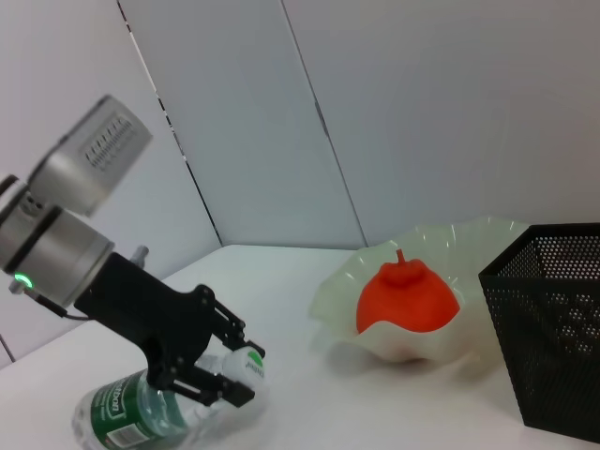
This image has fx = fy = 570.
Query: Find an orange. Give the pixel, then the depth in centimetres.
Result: (407, 295), 47.8 cm
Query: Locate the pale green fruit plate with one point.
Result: (341, 292)
